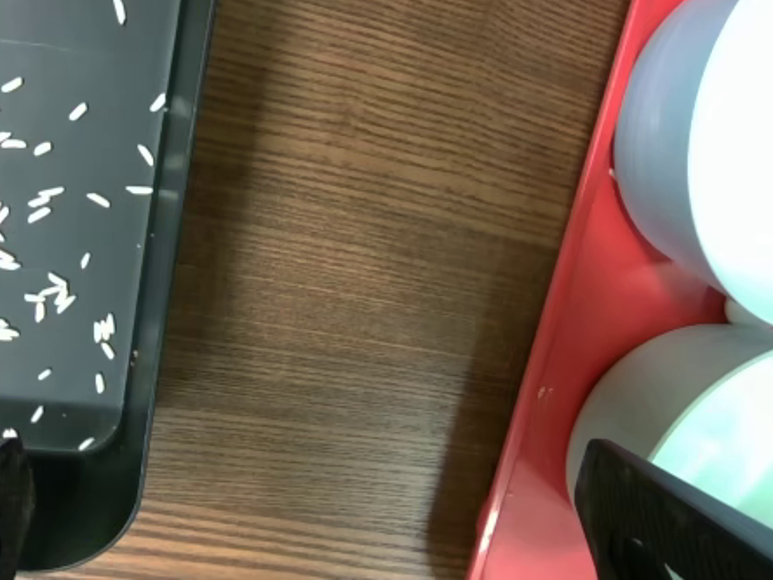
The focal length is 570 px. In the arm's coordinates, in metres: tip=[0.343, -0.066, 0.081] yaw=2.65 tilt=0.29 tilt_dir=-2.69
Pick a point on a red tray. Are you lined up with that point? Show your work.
Red tray: at (624, 295)
Spot straight below the gripper: (257, 310)
Gap right in the picture ≈ 0.135 m
Gap up in the picture ≈ 0.001 m
Picture right, in the arm's axes = (cos(yaw), sin(yaw)) = (cos(2.65), sin(2.65)) = (-0.882, 0.472)
Picture up, in the arm's axes = (-sin(yaw), cos(yaw)) = (-0.472, -0.882)
Move = gap right · picture right + gap up · picture up = 0.135 · (-0.882, 0.472) + 0.001 · (-0.472, -0.882) = (-0.120, 0.063) m
New position = tip + move = (0.343, -0.066) + (-0.120, 0.063) = (0.223, -0.003) m
Length of the move = √((-0.120)² + 0.063²) = 0.136 m
Lined up (within 0.02 m)? 0.136 ≥ 0.02, so no
